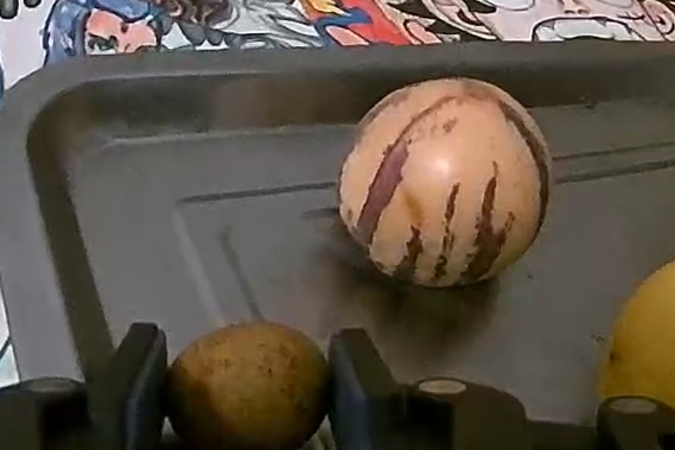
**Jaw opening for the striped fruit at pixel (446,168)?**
around 4.8 cm

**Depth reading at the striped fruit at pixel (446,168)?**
around 18.7 cm

